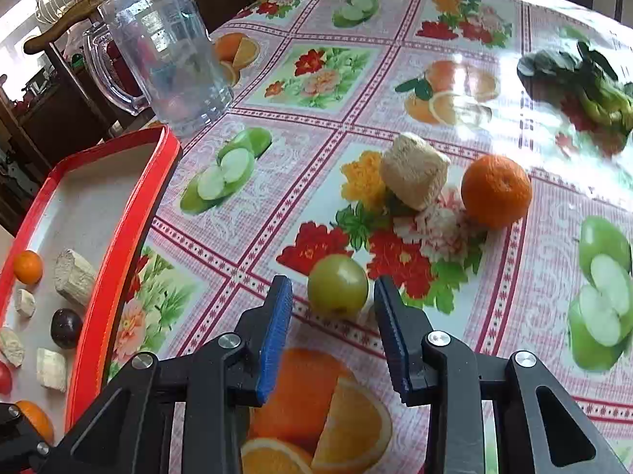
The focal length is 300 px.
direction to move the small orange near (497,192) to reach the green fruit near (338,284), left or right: left
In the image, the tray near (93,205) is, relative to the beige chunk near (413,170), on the left.
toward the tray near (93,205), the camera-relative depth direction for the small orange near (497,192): farther
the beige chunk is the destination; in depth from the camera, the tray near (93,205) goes closer
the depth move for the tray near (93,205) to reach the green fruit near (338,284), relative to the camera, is closer
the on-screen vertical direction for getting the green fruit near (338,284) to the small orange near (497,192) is up
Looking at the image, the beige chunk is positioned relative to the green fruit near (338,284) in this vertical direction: up.
